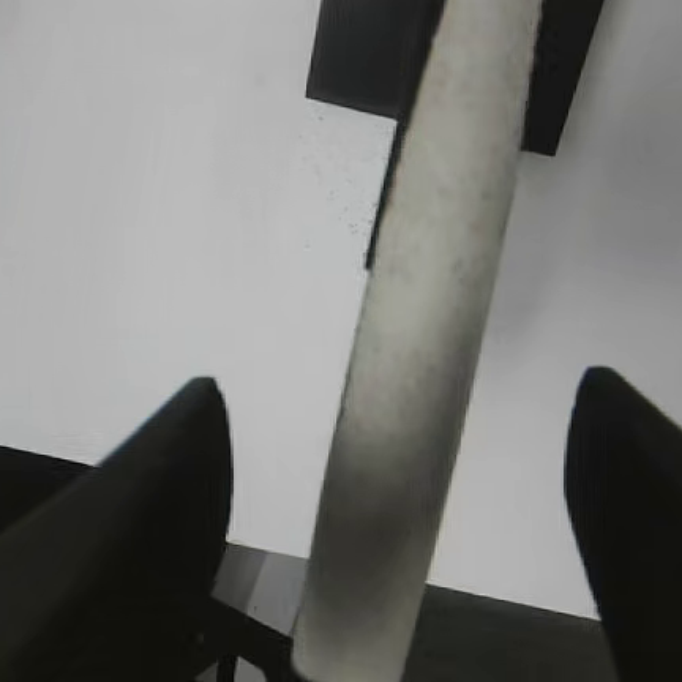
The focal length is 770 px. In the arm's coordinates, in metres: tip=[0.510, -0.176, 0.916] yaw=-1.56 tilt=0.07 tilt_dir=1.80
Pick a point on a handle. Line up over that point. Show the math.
Handle: pixel (428, 240)
Where the gripper would land: (401, 436)
Gap right in the picture ≈ 0.004 m
Gap up in the picture ≈ 0.036 m
Picture right, in the arm's axes = (cos(yaw), sin(yaw)) = (cos(-1.56), sin(-1.56)) = (0.011, -1.000)
Picture up, in the arm's axes = (-sin(yaw), cos(yaw)) = (1.000, 0.011)
Move = gap right · picture right + gap up · picture up = 0.004 · (0.011, -1.000) + 0.036 · (1.000, 0.011) = (0.036, -0.004) m
New position = tip + move = (0.510, -0.176) + (0.036, -0.004) = (0.546, -0.180) m
Length of the move = √(0.036² + (-0.004)²) = 0.036 m
Lined up already (within 0.02 m)? 0.036 ≥ 0.02, so no
